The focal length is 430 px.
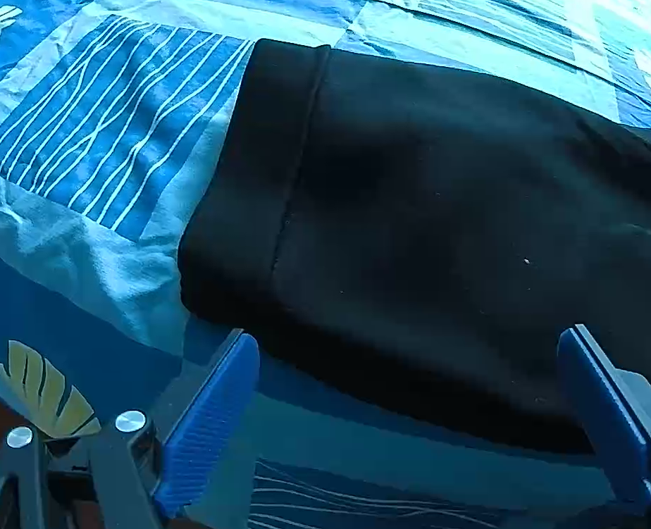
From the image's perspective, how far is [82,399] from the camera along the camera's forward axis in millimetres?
223

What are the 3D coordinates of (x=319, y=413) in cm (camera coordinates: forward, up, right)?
(18.2, -6.5, -0.4)

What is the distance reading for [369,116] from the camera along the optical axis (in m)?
0.20

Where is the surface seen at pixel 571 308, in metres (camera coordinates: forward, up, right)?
(0.174, -0.022, 0.111)

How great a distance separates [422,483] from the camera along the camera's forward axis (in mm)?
193

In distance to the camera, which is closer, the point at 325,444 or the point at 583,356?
the point at 583,356

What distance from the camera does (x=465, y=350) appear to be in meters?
0.16

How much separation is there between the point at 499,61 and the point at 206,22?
0.735 ft

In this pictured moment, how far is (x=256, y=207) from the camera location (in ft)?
0.60

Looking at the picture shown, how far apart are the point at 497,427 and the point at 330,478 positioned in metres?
0.09

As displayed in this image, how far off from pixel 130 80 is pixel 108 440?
0.24m

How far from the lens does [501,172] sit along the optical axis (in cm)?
19.5

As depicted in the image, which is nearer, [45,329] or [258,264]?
[258,264]

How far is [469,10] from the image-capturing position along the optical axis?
0.32 metres

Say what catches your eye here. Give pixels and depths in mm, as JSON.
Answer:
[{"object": "bed", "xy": [57, 156], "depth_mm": 214}]

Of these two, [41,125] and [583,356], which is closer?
[583,356]

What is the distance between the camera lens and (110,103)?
237 mm

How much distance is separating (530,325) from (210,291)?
135 millimetres
